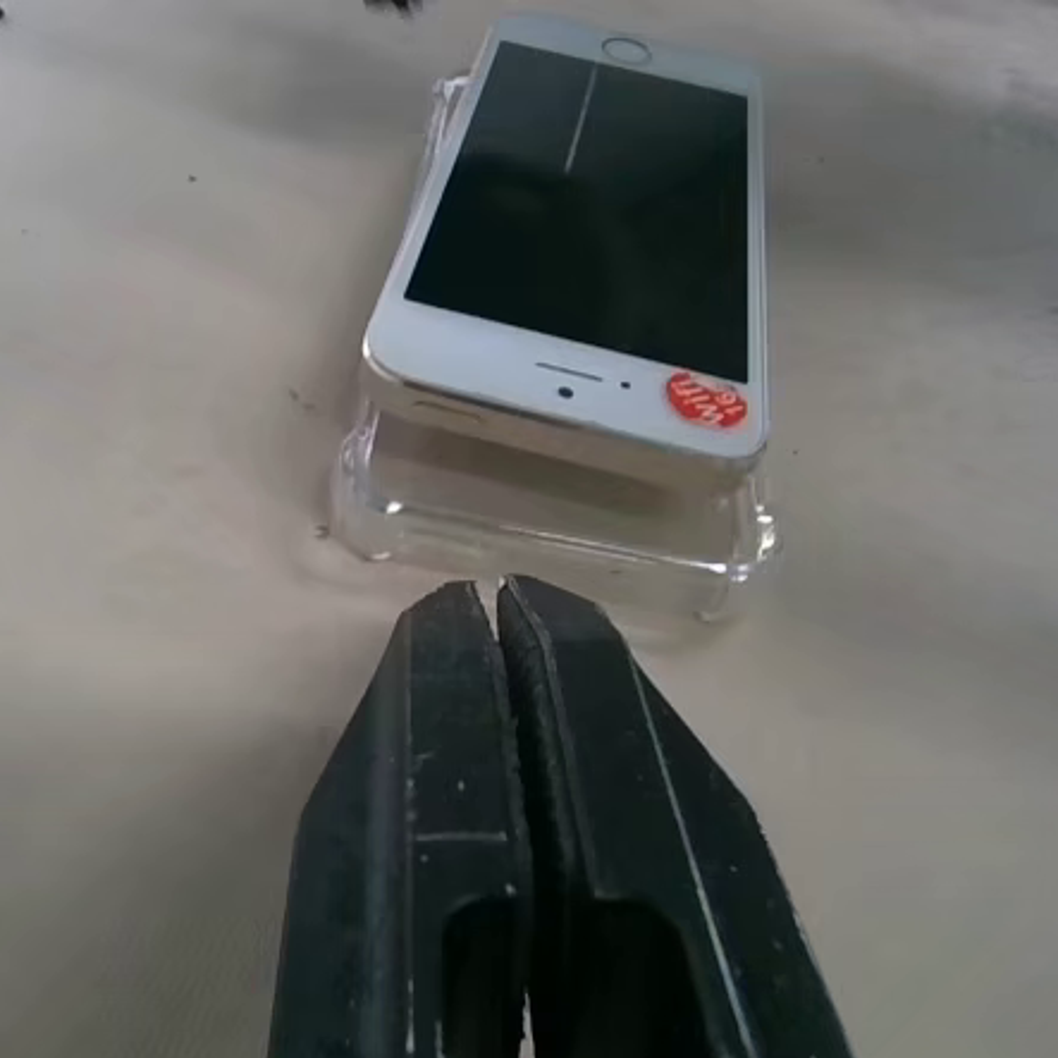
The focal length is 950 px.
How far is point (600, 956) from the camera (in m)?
0.06
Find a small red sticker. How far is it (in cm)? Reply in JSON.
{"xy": [708, 404], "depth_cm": 11.8}
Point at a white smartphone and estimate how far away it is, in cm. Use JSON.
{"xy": [571, 311], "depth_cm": 12.7}
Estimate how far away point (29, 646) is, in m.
0.10
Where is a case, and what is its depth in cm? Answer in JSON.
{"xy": [428, 495], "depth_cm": 11.8}
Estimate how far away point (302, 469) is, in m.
0.13
